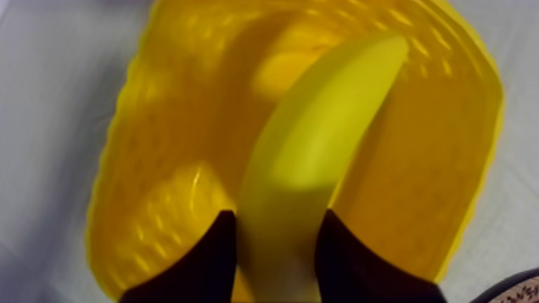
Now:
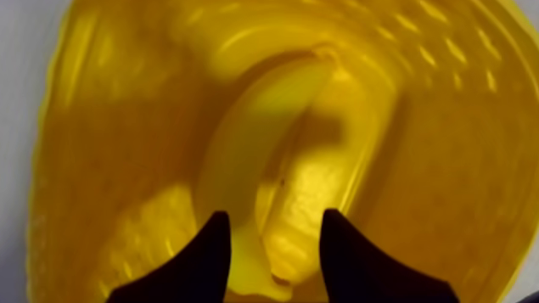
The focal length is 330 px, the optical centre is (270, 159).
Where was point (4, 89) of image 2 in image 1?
[53, 75]
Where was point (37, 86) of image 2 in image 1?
[85, 75]
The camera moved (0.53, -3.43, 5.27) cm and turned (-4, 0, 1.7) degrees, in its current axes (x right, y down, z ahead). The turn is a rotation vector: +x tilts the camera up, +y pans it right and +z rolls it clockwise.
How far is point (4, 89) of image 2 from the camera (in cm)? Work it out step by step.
In image 1: (53, 75)
Lens distortion: too large to triangulate
Depth ≈ 19.3 cm
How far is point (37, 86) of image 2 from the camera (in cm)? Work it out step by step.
In image 1: (85, 75)
Lens distortion: too large to triangulate
Depth ≈ 19.4 cm
